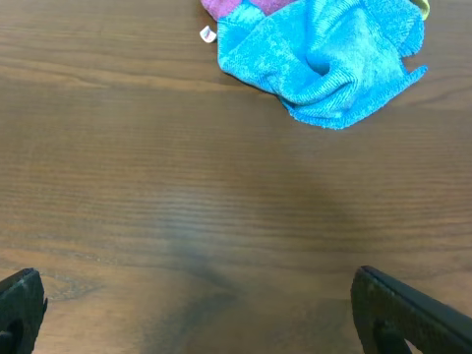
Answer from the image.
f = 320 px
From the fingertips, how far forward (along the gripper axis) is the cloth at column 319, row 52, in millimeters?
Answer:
211 millimeters
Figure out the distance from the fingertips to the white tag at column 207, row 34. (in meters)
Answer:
0.314 meters
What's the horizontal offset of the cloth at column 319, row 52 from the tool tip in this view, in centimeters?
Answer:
right 10.4 centimeters
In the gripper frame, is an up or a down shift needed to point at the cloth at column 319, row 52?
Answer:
up
